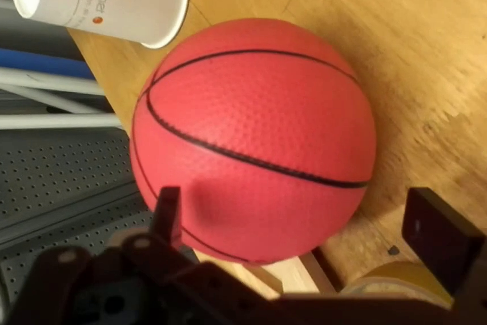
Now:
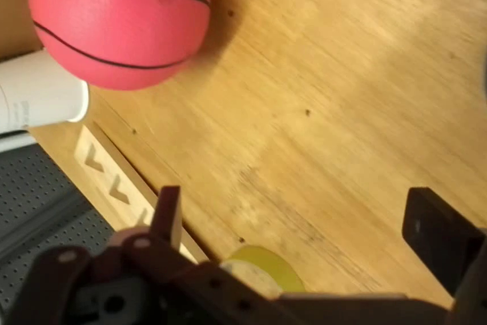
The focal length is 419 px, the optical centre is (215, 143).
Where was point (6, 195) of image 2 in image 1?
[47, 177]
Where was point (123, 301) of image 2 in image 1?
on the gripper
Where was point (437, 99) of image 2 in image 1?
out of view
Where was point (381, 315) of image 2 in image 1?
on the gripper
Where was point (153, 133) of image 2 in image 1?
hidden
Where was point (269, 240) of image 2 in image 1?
hidden
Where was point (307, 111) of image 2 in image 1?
out of view
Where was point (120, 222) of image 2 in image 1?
hidden
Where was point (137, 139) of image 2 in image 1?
hidden
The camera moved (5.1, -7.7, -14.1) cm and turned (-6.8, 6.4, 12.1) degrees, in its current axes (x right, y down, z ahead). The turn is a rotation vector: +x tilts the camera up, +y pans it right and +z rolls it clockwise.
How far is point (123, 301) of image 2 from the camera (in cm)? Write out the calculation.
Match in image 1: it moves with the camera, so can't triangulate
Estimated depth: about 11.3 cm
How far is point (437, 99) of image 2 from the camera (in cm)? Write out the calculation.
Match in image 1: out of view, so can't triangulate
Estimated depth: about 24.0 cm
